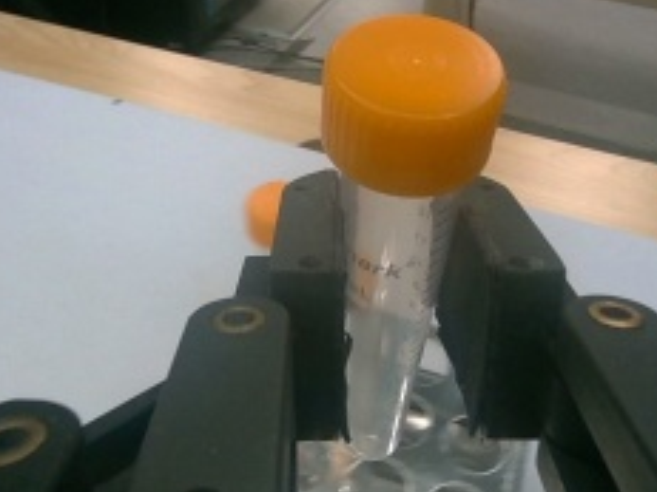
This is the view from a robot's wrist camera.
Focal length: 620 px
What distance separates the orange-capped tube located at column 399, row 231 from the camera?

Somewhere near 7.6 centimeters.

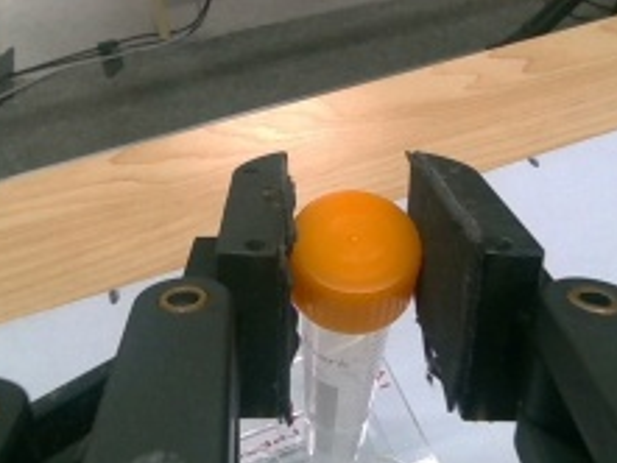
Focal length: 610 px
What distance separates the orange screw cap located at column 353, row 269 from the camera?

Somewhere near 8.6 centimeters.

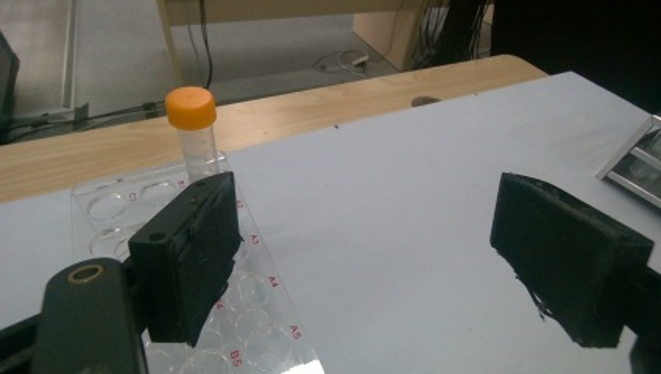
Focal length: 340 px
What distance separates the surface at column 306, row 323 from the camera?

Somewhere near 20.6 centimeters.

